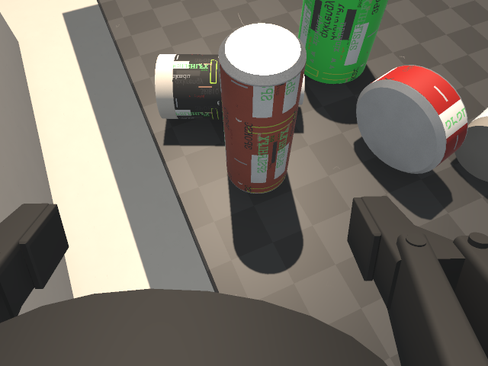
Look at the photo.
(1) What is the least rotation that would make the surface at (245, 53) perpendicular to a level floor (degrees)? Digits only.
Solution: 90
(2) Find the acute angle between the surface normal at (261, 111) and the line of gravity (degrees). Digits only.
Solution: 90
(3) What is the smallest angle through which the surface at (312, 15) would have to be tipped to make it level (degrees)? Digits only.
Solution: 90
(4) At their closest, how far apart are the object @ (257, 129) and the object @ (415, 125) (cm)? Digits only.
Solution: 6.8
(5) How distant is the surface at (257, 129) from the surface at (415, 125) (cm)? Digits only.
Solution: 12.5
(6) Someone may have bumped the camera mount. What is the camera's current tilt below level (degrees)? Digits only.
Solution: 59
